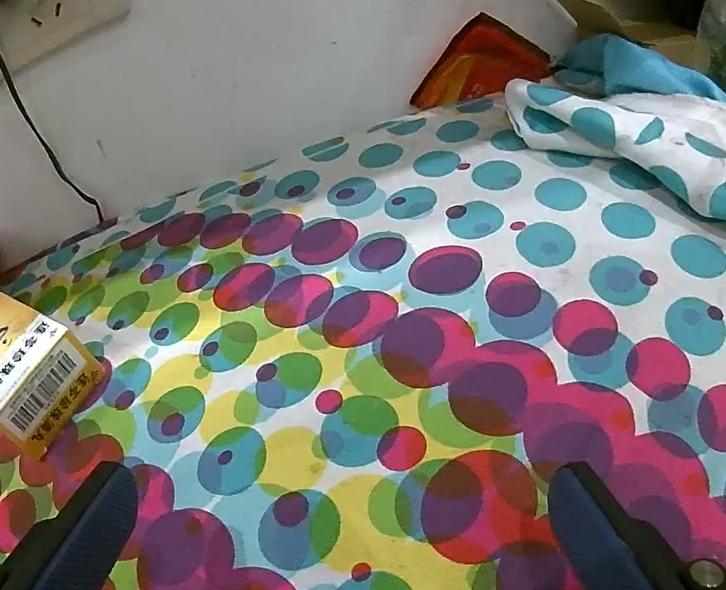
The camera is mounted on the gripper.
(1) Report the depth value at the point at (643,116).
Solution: Approximately 7.4 in.
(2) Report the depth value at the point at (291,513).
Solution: Approximately 5.3 in.
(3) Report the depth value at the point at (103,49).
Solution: Approximately 8.9 in.
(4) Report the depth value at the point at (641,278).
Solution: Approximately 6.6 in.
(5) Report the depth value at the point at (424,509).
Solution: Approximately 5.0 in.
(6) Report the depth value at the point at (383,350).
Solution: Approximately 6.8 in.
